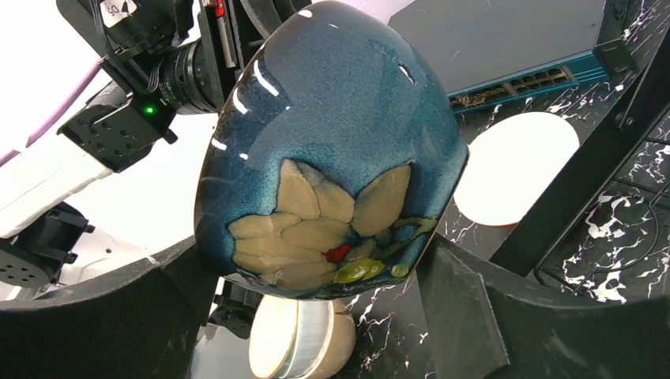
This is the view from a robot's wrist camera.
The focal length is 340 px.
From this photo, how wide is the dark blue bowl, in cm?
about 7.0 centimetres
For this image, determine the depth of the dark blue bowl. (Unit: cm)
about 9.2 centimetres
